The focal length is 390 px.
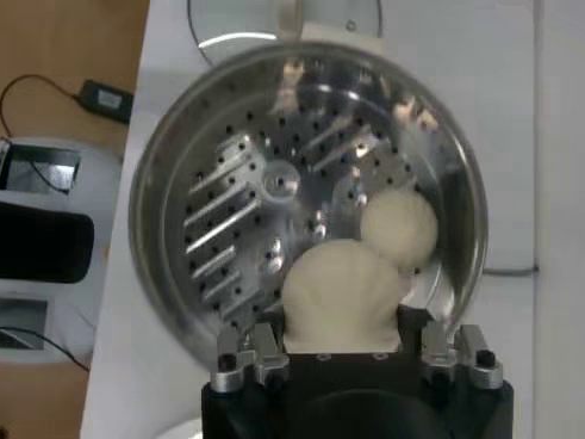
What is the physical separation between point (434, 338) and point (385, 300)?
0.161 ft

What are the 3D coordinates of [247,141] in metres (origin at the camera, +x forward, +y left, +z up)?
(0.402, 0.045, 0.078)

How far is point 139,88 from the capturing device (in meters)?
0.57

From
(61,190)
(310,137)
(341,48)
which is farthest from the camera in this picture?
(61,190)

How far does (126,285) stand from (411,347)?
0.43m

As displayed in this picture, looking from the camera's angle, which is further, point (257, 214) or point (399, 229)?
point (257, 214)

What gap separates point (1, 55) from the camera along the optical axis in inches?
52.69

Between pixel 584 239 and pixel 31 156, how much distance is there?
49.10 inches

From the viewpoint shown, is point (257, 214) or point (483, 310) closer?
point (257, 214)

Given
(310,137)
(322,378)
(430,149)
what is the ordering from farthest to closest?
(310,137), (430,149), (322,378)

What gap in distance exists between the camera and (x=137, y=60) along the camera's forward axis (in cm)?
134.8

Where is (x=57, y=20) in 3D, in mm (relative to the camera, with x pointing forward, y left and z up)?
(1363, 772, 653)

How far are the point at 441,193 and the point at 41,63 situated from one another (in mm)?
1440

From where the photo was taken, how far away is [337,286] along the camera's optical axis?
0.22m

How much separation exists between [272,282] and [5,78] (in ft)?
4.58

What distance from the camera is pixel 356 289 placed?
0.22m

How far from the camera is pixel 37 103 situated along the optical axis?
4.324ft

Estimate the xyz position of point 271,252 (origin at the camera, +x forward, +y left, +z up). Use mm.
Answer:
(386, 20, -32)

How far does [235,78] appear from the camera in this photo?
1.147ft

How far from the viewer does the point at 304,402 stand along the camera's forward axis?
0.450 ft

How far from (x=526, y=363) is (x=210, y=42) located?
0.64 m

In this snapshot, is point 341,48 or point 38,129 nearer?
point 341,48

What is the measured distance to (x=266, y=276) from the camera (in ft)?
1.25
